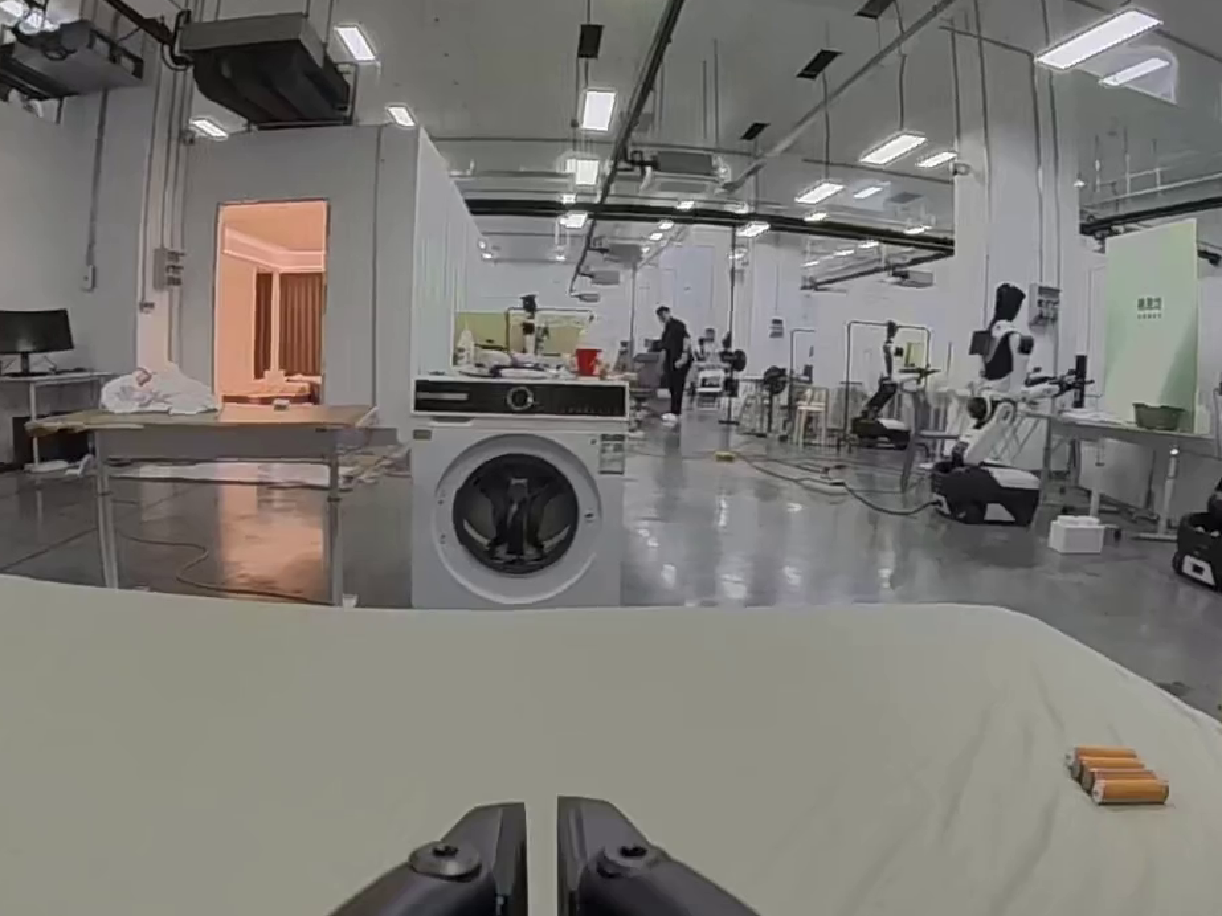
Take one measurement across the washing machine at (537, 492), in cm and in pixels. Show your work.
Actual size ≈ 57.1 cm
Edges: (412, 492), (622, 492)
Size in the image = 622 - 412 = 210 px
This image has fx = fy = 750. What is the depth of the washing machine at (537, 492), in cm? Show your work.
Depth = focal length · actual size / size in the image = 750 · 57.1 / 210 = 203.9 cm
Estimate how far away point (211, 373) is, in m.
6.657
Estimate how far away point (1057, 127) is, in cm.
559.8
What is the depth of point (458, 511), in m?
2.057
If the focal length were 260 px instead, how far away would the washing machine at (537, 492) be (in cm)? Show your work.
Depth = focal length · actual size / size in the image = 260 · 57.1 / 210 = 70.7 cm
